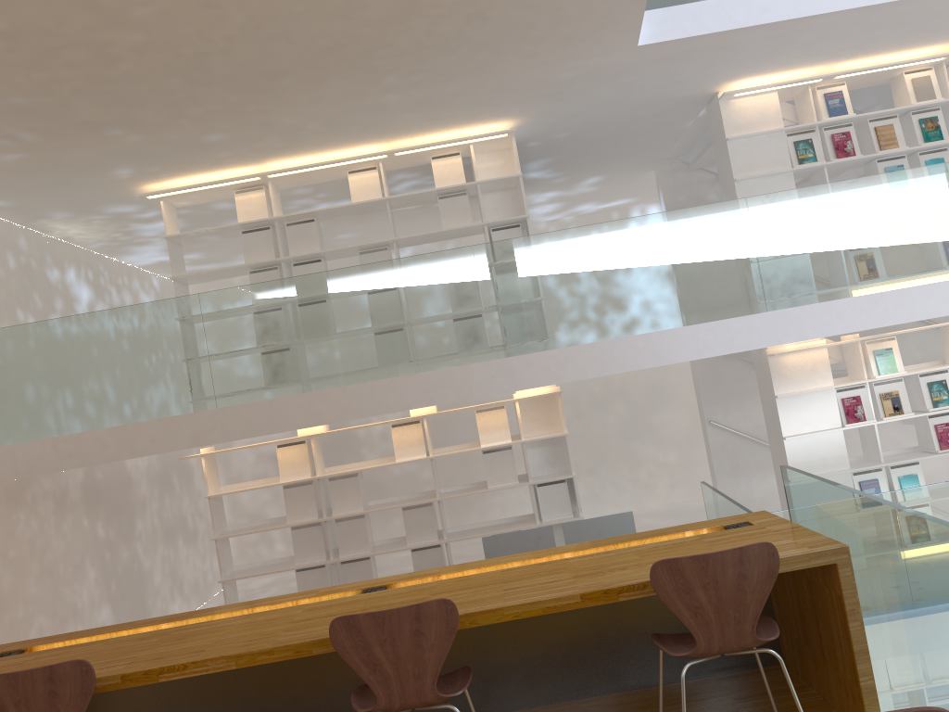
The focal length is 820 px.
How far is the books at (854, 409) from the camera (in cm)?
640.6
